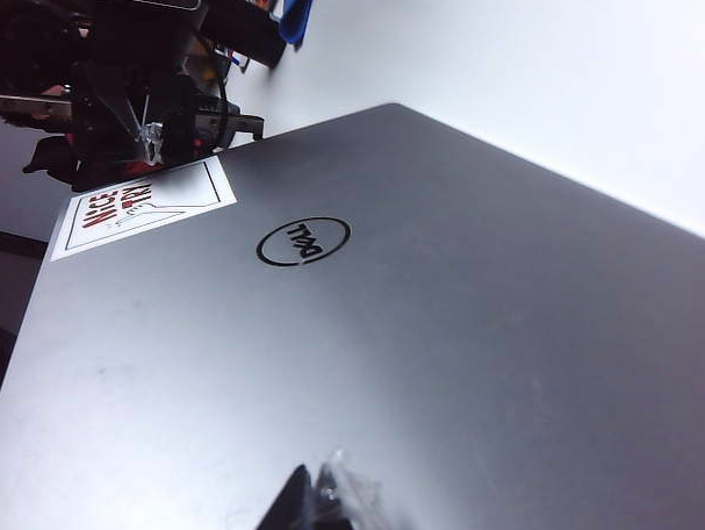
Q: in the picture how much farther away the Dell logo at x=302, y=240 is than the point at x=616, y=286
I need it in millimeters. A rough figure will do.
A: 67mm behind.
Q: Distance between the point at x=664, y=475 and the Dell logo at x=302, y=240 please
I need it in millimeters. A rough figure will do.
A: About 162mm, straight-line.
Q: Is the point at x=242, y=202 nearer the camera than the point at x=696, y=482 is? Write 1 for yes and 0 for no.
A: 0
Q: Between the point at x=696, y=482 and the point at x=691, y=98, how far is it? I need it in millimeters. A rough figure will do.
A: The distance is about 156mm.
